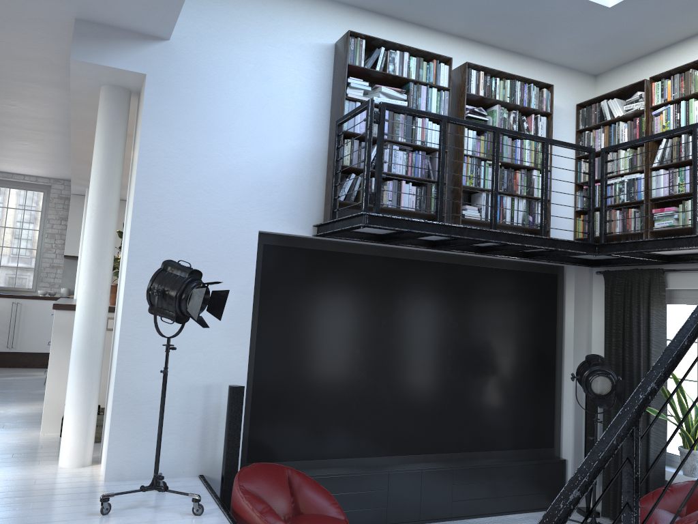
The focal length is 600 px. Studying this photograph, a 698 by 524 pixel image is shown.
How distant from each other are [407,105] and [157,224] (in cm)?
232

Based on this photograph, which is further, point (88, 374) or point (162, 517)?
point (88, 374)

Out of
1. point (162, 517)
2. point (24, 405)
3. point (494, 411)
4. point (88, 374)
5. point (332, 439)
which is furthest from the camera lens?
point (24, 405)

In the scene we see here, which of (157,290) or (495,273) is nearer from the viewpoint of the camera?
(157,290)

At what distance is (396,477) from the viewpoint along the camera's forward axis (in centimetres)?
527

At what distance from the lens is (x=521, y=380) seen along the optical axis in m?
6.01

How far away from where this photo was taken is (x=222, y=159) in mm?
4805

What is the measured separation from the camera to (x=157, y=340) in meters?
4.50

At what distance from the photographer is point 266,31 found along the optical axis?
505cm

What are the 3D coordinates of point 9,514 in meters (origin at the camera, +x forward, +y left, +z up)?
(3.56, 2.00, -1.63)

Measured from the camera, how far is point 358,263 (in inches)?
211

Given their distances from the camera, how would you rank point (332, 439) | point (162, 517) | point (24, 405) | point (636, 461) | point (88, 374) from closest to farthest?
point (636, 461)
point (162, 517)
point (88, 374)
point (332, 439)
point (24, 405)

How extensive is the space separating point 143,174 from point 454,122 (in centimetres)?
239

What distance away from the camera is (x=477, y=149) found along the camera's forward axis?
552 cm

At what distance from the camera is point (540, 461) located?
5.92 meters

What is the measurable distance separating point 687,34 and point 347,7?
3130mm

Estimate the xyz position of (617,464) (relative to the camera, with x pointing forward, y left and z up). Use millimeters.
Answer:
(5738, -2555, -2157)

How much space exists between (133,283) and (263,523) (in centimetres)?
192

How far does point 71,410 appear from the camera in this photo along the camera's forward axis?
4608 millimetres

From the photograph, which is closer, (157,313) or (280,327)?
(157,313)

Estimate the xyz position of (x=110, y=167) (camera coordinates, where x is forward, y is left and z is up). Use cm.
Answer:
(484, 191, 56)

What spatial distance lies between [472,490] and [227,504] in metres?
2.38

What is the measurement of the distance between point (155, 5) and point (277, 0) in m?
1.27
